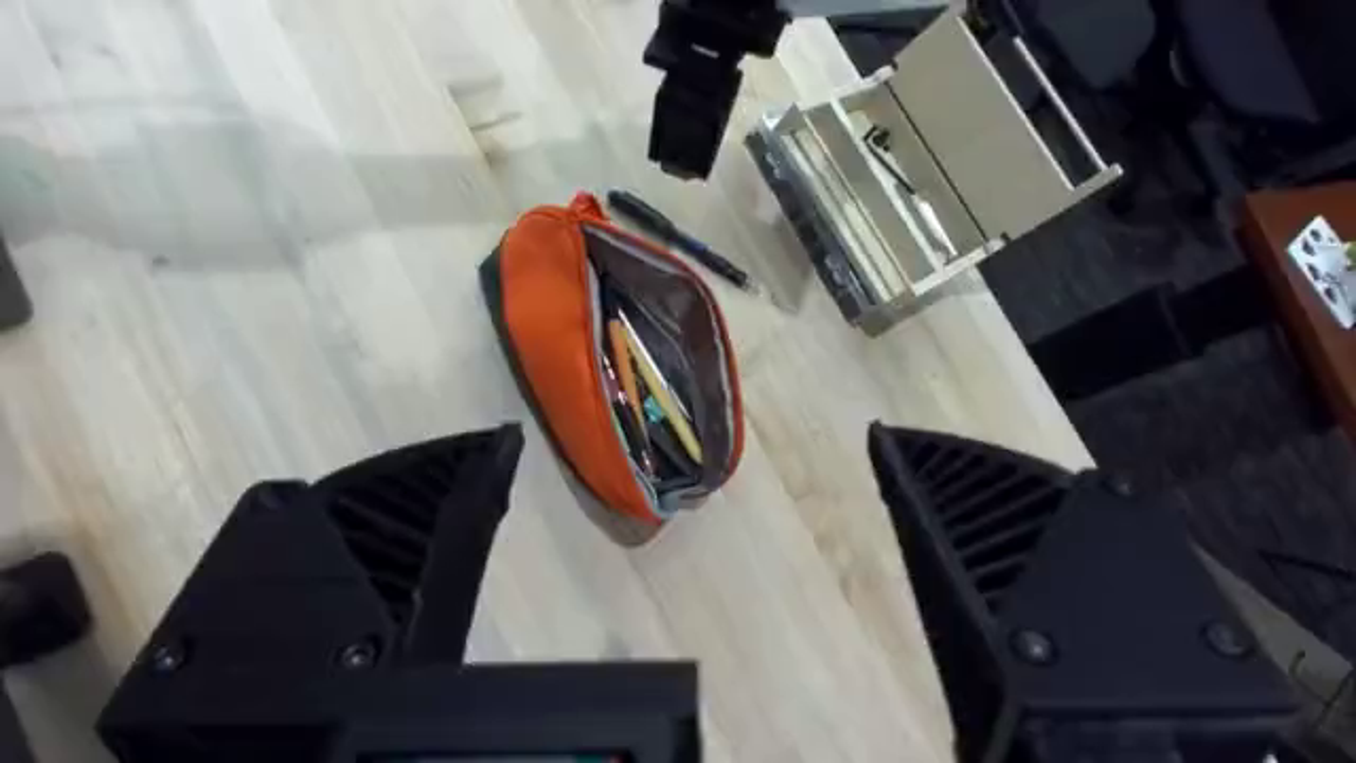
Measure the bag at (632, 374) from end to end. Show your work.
Physical size ≈ 21.8 cm
Edges: (549, 206), (697, 504)
Size in the image = sqrt((697 - 549)^2 + (504 - 206)^2) = 333 px
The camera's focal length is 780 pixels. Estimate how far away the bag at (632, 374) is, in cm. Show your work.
Distance from the camera = focal length * physical size / size in the image = 780 * 21.8 / 333 = 51.1 cm
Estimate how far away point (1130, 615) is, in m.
0.109
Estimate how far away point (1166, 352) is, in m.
1.426
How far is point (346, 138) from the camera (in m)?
0.540
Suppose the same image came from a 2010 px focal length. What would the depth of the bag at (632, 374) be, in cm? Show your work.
Distance from the camera = focal length * physical size / size in the image = 2010 * 21.8 / 333 = 131.6 cm
